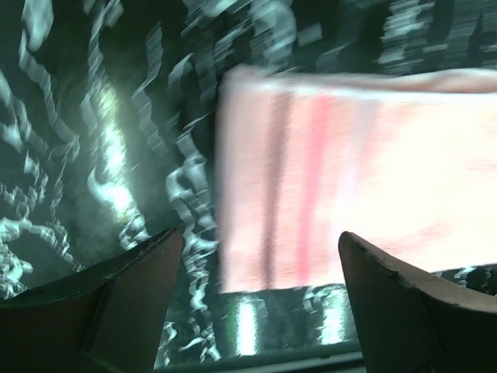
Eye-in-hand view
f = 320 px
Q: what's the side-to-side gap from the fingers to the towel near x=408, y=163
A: 11.6 cm right
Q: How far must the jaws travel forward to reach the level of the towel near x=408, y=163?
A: 10.4 cm
